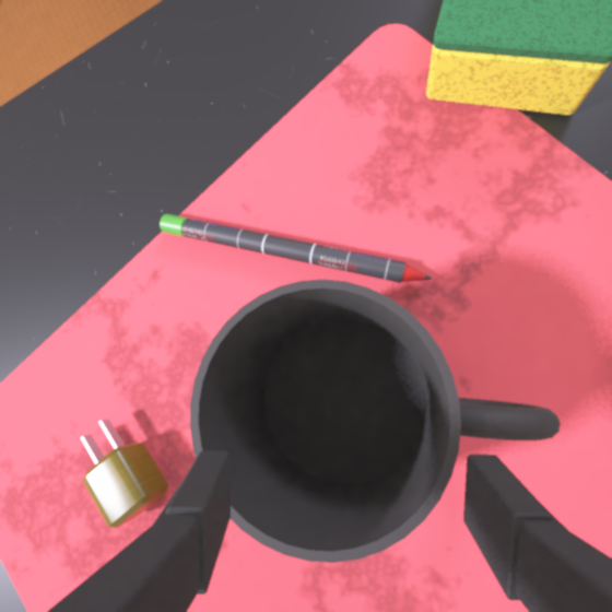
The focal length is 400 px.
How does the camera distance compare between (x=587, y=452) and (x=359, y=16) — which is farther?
(x=359, y=16)

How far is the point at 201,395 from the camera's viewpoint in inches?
5.21

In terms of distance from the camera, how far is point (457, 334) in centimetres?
19.3

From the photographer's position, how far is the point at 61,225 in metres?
0.25

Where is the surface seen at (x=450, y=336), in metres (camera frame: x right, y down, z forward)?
(0.070, 0.014, 0.193)

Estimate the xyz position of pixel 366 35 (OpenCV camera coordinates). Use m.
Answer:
(0.035, -0.155, 0.229)

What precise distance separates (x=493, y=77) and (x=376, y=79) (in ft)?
0.21

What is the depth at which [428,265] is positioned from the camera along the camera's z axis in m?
0.20

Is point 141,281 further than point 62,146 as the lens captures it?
No

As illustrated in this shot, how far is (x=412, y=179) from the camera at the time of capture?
21.0 cm

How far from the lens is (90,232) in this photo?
24.4 cm

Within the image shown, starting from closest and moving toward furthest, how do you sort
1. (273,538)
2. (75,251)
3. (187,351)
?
(273,538) < (187,351) < (75,251)

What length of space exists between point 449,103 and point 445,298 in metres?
0.11

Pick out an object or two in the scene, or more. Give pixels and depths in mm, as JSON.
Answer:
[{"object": "mug", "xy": [338, 419], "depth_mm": 193}, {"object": "charger", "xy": [122, 478], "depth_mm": 188}, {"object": "pen", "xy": [292, 249], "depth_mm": 205}]

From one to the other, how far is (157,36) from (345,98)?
0.14m

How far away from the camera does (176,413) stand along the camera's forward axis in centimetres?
21.4

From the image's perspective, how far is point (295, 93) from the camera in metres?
0.23

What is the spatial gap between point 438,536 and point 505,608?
37 millimetres
